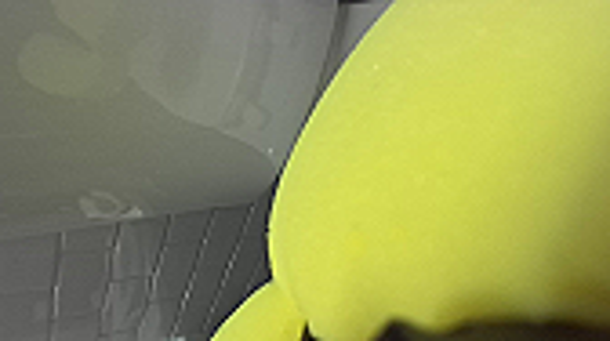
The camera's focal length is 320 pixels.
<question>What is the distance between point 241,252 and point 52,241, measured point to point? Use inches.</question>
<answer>They're about 13.9 inches apart.</answer>
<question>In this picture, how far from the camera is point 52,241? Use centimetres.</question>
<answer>It's about 49.2 centimetres away.</answer>
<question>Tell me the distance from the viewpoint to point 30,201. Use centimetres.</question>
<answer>Looks like 28.5 centimetres.</answer>
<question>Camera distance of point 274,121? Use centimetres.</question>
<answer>34.7 centimetres from the camera.</answer>
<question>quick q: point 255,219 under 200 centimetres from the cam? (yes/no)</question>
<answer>Yes</answer>
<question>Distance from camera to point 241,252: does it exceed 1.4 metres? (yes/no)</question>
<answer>No</answer>
